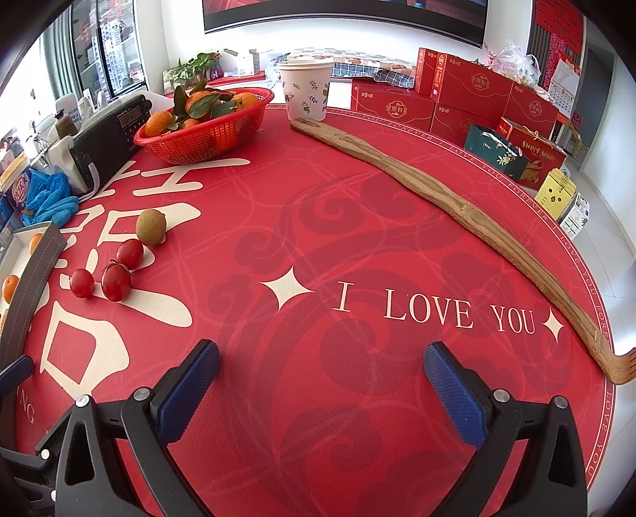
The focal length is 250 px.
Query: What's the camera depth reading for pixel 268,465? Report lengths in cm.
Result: approximately 8.1 cm
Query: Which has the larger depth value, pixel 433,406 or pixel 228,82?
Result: pixel 228,82
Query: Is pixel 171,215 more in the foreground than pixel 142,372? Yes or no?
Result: no
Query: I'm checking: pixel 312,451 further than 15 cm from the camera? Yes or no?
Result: no
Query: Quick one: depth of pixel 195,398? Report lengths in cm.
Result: approximately 8.1 cm
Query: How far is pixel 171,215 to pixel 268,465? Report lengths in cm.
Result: approximately 19.1 cm
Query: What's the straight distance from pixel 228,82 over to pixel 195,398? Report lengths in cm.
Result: approximately 173.0 cm
